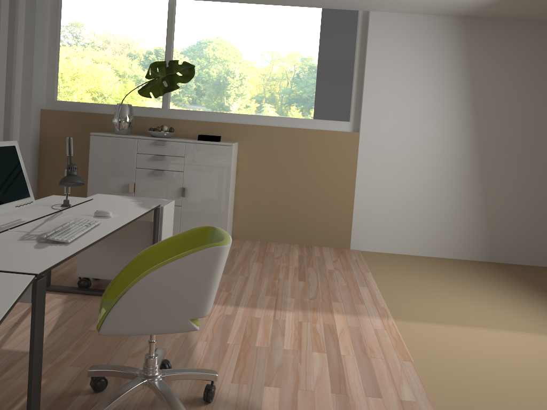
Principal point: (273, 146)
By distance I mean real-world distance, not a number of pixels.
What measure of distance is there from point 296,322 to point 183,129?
2757 mm

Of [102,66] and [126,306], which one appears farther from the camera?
[102,66]

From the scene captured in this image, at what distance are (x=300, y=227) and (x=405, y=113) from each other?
1702 mm

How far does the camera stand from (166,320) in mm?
1976

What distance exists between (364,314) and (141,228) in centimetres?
174

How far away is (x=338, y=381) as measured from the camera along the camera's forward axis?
249 cm

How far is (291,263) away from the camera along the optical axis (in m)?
4.53

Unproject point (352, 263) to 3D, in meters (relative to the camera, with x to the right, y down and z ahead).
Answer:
(0.79, 1.16, 4.70)

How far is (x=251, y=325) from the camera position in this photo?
10.2ft

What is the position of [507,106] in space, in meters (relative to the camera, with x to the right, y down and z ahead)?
(2.52, -0.44, 5.07)

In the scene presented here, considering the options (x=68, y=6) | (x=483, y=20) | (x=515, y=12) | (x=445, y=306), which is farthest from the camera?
(x=68, y=6)

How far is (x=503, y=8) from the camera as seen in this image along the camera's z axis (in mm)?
4606

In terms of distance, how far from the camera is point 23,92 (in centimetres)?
516

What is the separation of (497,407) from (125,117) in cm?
409

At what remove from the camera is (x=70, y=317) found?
3018 mm

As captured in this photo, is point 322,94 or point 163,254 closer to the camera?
point 163,254

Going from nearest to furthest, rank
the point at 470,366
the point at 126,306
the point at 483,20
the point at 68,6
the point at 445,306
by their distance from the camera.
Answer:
the point at 126,306 → the point at 470,366 → the point at 445,306 → the point at 483,20 → the point at 68,6

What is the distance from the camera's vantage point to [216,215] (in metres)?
4.92

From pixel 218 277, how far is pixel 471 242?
397cm

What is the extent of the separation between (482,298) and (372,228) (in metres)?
1.46

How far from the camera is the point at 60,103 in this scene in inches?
214

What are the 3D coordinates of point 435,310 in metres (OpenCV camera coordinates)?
(1.24, 1.26, 3.61)
